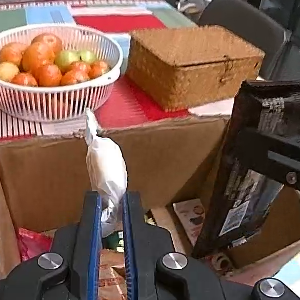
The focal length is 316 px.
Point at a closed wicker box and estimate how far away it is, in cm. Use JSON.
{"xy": [195, 64], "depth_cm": 51.3}
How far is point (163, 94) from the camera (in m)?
0.54
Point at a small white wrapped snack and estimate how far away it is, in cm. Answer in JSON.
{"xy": [107, 169], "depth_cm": 12.4}
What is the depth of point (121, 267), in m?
0.26
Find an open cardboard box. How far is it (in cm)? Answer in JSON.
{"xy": [43, 177], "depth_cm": 27.0}
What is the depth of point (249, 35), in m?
0.79
